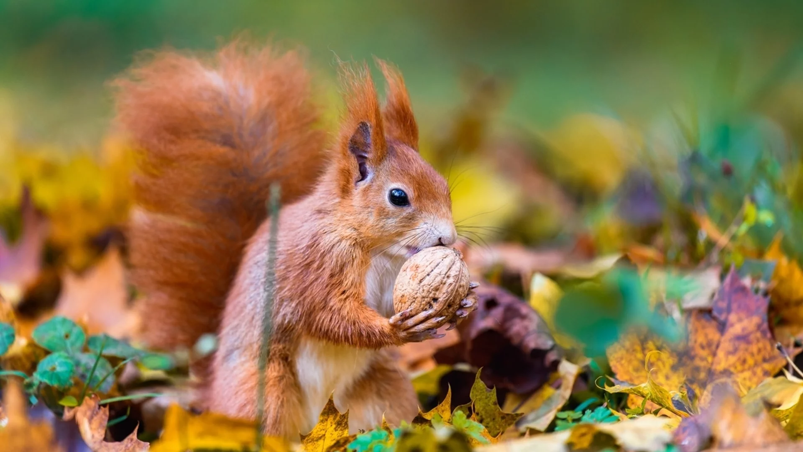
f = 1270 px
depth of point <356, 264>
A rough figure will do. Tell me briefly. Answer: The distance from the camera to point <356, 264> is 63 cm.
For this image, determine the depth of point <518, 311>. A rough figure will do. Tell me briefly. Answer: Point <518, 311> appears at a camera distance of 72 cm.
I want to know how far the thin plant stem at <268, 309> is from the camera. A rough figure will do. Tell me briefly. Answer: Looking through the camera, the thin plant stem at <268, 309> is about 57 cm away.
Let me know the depth of the walnut at <432, 281>. A rough figure will do. Tell me briefly. Answer: Along the camera's viewing axis, the walnut at <432, 281> is 60 cm out.
Is distance camera to the dry curled leaf at <619, 432> smaller than 28 cm? (Y/N) Answer: N
distance camera point <187, 158>
A rough figure will do. Tell me briefly. Answer: Relative to the camera, point <187, 158> sits at a depth of 70 cm.
What's the camera depth reading for point <266, 295>? A rough figure will do. Tell me briefly. Answer: Point <266, 295> sits 63 cm from the camera.
